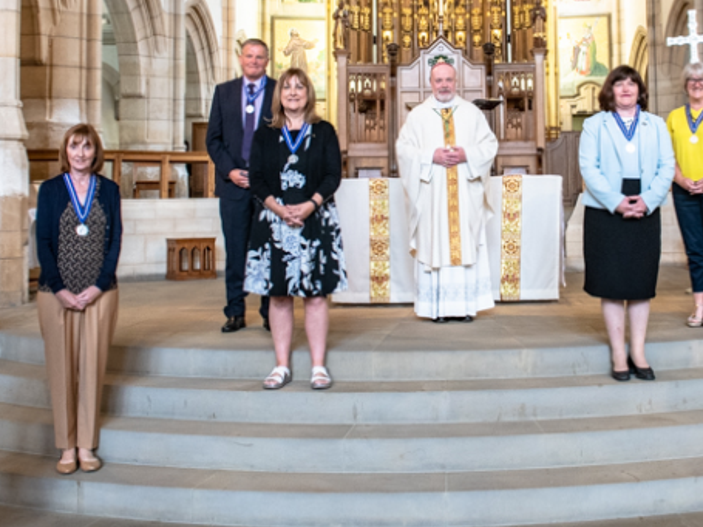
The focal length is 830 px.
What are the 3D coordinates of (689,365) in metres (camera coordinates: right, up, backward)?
(1.60, -0.49, -3.80)

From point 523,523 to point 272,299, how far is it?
1.41 metres

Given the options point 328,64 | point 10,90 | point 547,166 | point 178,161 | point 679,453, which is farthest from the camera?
point 328,64

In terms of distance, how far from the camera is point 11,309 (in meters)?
5.96

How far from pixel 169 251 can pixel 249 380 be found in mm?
4461

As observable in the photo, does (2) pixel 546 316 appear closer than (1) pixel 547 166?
Yes

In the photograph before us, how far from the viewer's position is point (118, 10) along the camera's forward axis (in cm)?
1164

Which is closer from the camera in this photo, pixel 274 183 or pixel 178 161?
pixel 274 183

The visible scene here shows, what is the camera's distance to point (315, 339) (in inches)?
144

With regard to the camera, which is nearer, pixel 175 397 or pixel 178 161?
pixel 175 397

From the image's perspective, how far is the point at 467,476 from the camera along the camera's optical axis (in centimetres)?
313

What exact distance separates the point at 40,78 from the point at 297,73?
651 centimetres

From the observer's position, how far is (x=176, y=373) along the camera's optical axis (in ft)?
13.4

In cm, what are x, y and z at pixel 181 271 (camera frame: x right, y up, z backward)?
(-157, -6, -816)

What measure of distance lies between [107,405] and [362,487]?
4.52 feet

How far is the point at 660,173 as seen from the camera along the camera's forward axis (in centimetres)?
351

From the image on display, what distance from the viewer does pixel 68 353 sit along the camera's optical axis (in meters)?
3.35

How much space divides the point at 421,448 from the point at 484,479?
0.29m

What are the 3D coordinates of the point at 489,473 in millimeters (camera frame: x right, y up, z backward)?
(525, -795, -3158)

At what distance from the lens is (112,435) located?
3577mm

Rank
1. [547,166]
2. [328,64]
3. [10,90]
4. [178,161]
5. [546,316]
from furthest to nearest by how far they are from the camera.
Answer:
1. [328,64]
2. [547,166]
3. [178,161]
4. [10,90]
5. [546,316]

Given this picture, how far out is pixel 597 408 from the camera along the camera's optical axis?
3.47 metres

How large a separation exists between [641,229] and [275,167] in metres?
1.61
